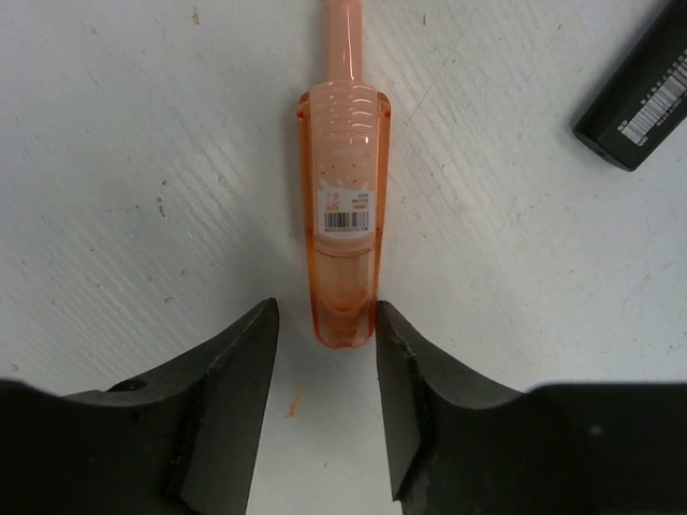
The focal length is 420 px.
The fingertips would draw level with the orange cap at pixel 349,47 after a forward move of 3.6 centimeters.
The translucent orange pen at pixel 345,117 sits 6.7 centimeters from the gripper's fingertips.
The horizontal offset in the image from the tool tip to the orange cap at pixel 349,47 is 0.8 centimeters right.
